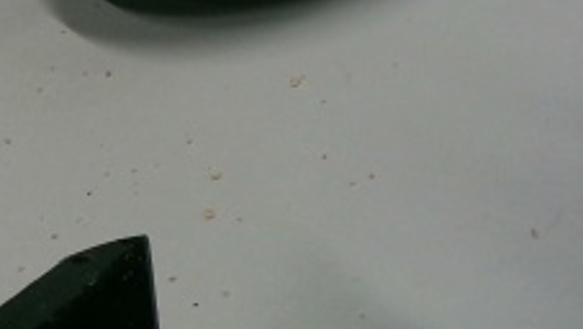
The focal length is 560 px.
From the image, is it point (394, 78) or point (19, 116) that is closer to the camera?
point (394, 78)

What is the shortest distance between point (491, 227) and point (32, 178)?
139mm

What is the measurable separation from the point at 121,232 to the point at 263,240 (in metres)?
0.04

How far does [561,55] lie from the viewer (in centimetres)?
15.2

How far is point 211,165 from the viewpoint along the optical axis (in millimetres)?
165

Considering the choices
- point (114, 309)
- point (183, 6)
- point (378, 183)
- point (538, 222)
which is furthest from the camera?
point (183, 6)

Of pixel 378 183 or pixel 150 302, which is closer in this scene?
pixel 150 302

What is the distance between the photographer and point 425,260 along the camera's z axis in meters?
0.12

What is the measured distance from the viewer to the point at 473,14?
174 mm

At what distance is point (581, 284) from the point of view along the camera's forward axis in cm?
10.9

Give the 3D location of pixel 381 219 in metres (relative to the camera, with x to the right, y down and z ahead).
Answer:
(0.022, 0.014, 0.135)

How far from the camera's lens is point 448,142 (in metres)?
0.14

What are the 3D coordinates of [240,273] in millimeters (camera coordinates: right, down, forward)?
(-12, 27, 138)

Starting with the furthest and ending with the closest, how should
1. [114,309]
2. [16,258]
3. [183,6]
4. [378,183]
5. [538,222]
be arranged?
[183,6] → [16,258] → [378,183] → [538,222] → [114,309]

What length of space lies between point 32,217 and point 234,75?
0.240ft

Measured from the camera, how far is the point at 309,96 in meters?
0.17

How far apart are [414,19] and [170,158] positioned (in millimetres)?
88

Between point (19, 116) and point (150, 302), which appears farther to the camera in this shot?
point (19, 116)

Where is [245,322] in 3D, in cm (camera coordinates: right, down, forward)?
(-1.0, 3.6, 12.9)

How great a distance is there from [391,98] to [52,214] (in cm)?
10.3

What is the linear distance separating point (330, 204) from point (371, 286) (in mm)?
27

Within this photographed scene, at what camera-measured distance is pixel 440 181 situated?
137 millimetres

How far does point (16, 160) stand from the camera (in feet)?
0.63
